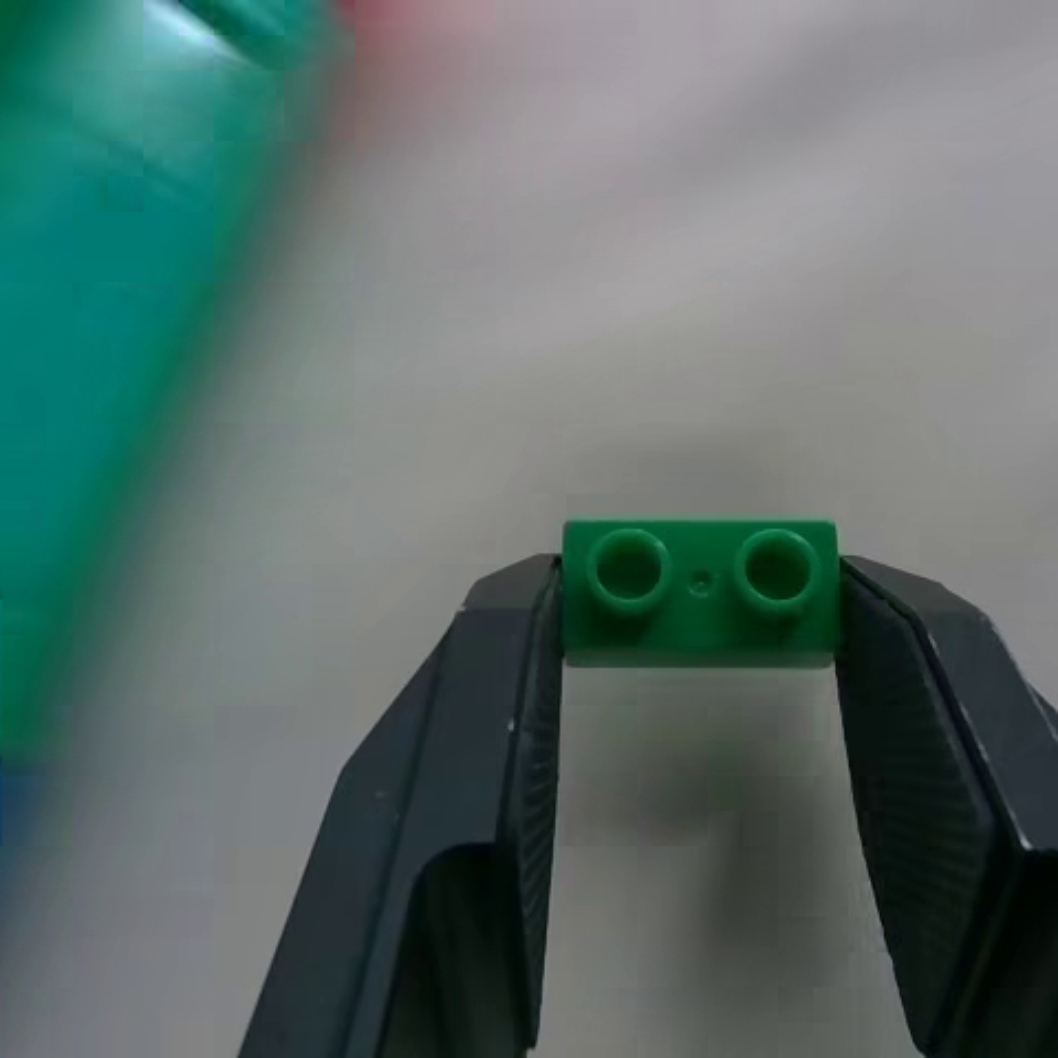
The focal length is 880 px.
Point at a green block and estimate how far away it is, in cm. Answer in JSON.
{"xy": [660, 594], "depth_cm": 9.4}
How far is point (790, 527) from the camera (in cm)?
9.6
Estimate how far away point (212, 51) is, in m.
0.147
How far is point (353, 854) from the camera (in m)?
0.061
